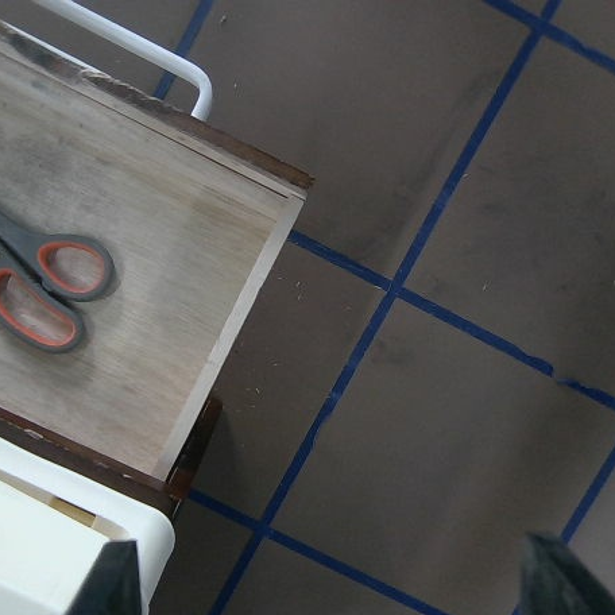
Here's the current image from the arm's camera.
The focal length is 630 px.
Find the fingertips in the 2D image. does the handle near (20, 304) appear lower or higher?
Higher.

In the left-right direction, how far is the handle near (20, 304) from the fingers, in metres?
Left 0.179 m.

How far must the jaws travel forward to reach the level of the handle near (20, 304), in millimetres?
244 mm.

